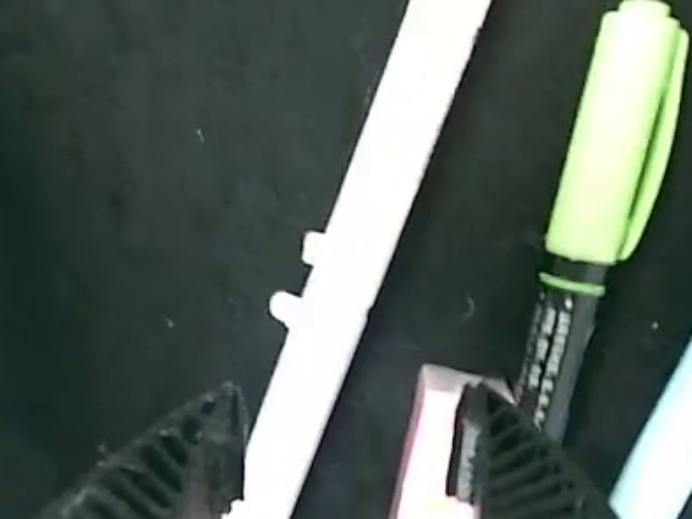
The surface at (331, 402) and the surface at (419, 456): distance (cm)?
1.9
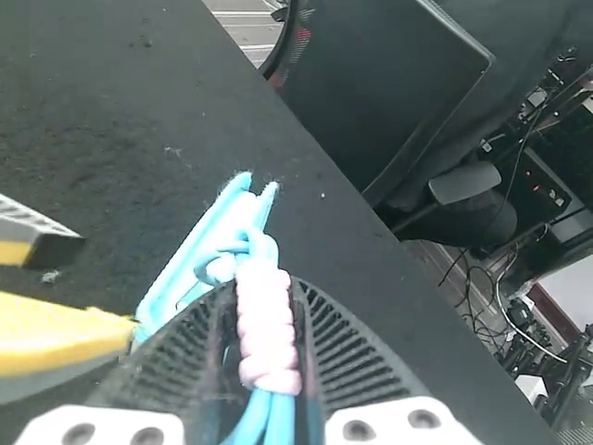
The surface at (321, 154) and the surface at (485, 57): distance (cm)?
26.7
